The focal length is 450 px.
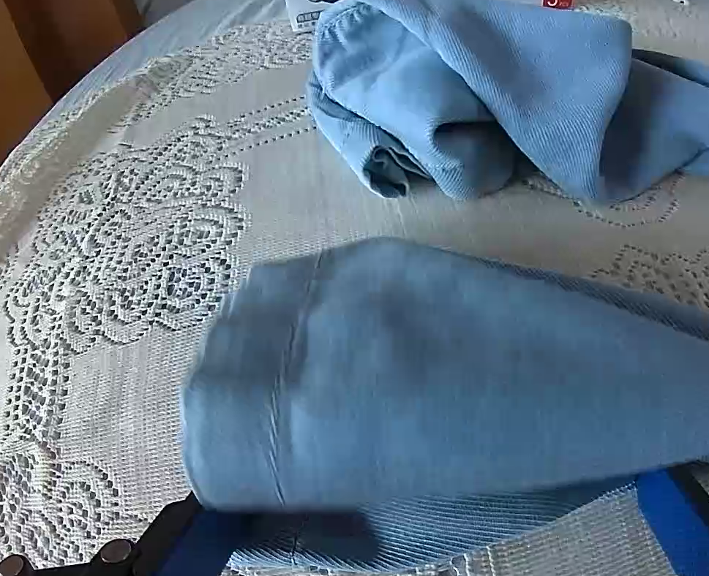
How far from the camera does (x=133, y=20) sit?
0.478 meters

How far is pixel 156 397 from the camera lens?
0.140m

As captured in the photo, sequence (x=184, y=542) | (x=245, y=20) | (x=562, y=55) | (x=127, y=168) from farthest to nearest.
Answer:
(x=245, y=20) → (x=127, y=168) → (x=562, y=55) → (x=184, y=542)

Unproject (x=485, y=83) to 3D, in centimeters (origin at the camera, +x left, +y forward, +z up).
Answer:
(-4.1, 13.3, 6.9)

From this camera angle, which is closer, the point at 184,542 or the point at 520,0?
the point at 184,542

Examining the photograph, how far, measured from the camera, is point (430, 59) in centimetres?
13.8

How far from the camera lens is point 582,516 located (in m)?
0.095

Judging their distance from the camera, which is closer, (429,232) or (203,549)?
(203,549)

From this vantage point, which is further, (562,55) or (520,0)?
(520,0)

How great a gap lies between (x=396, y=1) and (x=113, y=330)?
162 mm

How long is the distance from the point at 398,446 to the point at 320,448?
0.017m

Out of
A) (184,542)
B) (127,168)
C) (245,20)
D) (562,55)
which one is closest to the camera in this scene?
(184,542)

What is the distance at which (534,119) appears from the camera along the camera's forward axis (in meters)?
0.135

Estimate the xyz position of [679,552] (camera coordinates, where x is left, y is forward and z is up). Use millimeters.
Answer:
(-67, 64, -57)

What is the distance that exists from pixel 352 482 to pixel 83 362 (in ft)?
0.422

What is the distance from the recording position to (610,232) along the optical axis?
145 mm

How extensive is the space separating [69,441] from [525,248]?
182 millimetres

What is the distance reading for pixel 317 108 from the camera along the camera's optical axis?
0.180m

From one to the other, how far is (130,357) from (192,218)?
0.216 feet

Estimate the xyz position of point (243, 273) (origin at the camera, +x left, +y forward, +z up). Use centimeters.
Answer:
(4.1, 16.3, 0.6)

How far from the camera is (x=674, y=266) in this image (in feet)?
0.429

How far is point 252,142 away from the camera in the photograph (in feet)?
0.689

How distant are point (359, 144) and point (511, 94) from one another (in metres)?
0.057
